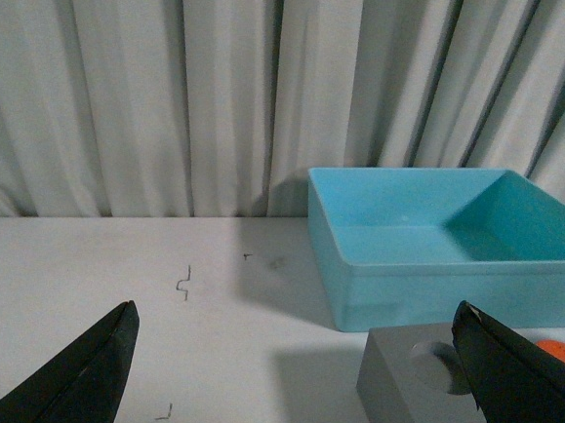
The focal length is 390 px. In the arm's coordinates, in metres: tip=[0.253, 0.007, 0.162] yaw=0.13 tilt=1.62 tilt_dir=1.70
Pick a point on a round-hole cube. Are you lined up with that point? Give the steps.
Round-hole cube: at (408, 383)
Where the gripper would land if lowered vertically: below the picture
Gap right in the picture ≈ 0.112 m
Gap up in the picture ≈ 0.116 m
Picture right, in the arm's axes = (cos(yaw), sin(yaw)) = (cos(0.13), sin(0.13)) = (0.992, 0.130)
Picture up, in the arm's axes = (-sin(yaw), cos(yaw)) = (-0.130, 0.992)
Move = gap right × picture right + gap up × picture up = 0.112 × (0.992, 0.130) + 0.116 × (-0.130, 0.992) = (0.096, 0.130) m
New position = tip + move = (0.253, 0.007) + (0.096, 0.130) = (0.349, 0.137) m
Distance to move = √(0.096² + 0.130²) = 0.162 m
Lined up (within 0.02 m)? 0.162 ≥ 0.02, so no
